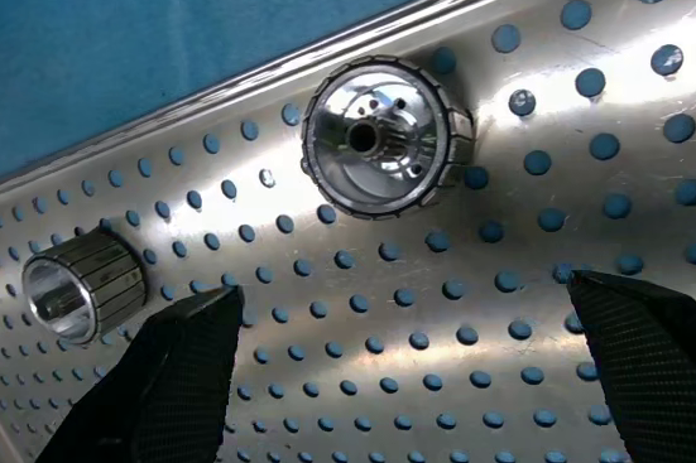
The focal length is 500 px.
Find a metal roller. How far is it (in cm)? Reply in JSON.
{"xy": [380, 144], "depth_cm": 14.1}
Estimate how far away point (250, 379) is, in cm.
21.4
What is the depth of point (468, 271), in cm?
16.3
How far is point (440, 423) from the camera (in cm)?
18.7
